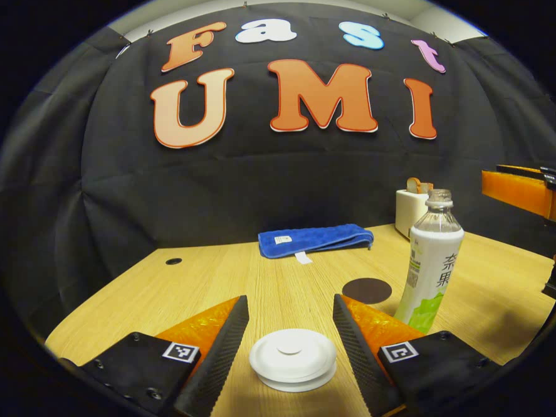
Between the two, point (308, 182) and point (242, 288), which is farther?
point (308, 182)

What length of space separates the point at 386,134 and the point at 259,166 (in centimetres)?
43.7

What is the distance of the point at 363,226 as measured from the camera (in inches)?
26.09

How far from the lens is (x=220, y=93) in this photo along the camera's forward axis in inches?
20.33

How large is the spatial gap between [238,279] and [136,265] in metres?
0.364

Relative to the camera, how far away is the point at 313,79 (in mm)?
503

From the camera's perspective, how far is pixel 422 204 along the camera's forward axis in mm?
458

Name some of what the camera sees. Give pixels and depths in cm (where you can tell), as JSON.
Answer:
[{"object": "wooden table", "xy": [200, 286], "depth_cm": 39.8}, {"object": "folded blue towel", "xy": [315, 239], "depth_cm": 59.4}, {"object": "white round teacup lid", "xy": [293, 358], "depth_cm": 12.9}, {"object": "uncapped water bottle", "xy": [430, 261]}, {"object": "dark round coaster", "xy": [367, 290], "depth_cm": 32.5}]

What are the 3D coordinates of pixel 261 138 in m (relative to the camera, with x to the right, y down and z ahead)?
(-0.051, -0.238, 0.570)

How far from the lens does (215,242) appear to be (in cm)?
66.0

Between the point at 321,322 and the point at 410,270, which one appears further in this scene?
the point at 321,322

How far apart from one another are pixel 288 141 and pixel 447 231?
520 millimetres

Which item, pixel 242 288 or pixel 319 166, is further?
pixel 319 166

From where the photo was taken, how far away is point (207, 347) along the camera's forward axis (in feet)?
0.242

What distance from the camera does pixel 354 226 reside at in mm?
624

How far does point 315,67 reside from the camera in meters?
0.491

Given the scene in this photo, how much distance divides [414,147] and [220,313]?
2.469 ft

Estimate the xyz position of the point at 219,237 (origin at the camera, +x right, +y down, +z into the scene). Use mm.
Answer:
(-202, 113, 656)
